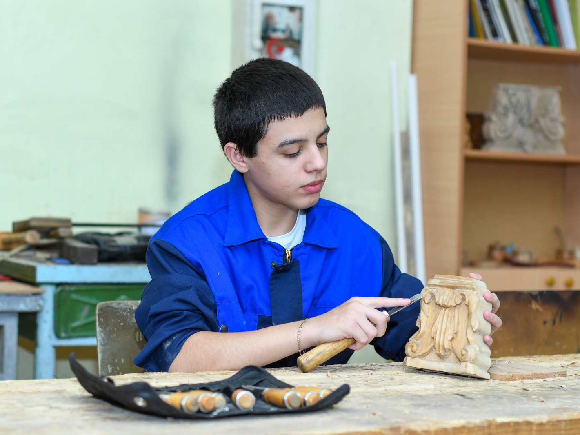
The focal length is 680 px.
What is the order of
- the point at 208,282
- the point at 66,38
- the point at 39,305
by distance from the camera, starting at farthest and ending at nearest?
the point at 66,38, the point at 39,305, the point at 208,282

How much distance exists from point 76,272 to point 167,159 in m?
1.01

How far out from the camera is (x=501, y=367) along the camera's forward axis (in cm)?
131

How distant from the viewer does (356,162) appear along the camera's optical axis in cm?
319

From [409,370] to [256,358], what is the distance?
11.7 inches

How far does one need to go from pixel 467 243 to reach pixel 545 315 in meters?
1.86

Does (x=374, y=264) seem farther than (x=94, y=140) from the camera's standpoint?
No

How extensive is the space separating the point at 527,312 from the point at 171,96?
1992mm

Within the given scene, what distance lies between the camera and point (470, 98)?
3.64m

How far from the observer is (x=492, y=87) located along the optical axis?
3.69 meters

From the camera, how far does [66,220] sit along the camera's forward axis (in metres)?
2.72

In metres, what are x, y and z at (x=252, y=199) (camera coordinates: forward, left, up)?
(1.68, 0.09, 0.04)

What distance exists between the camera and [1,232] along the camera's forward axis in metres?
2.79

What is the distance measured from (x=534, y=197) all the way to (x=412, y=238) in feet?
3.55

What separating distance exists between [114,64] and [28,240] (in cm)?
96

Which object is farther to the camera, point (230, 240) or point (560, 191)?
point (560, 191)

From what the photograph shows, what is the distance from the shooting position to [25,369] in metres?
3.11

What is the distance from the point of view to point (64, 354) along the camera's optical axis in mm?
2932

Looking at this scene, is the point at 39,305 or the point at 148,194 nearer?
the point at 39,305

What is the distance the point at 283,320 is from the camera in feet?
5.06

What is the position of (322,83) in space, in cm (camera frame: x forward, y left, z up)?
(314, -15, 62)

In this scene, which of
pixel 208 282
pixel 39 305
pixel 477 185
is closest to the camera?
pixel 208 282

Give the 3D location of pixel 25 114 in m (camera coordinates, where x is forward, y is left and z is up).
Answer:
(2.98, 1.17, 0.46)
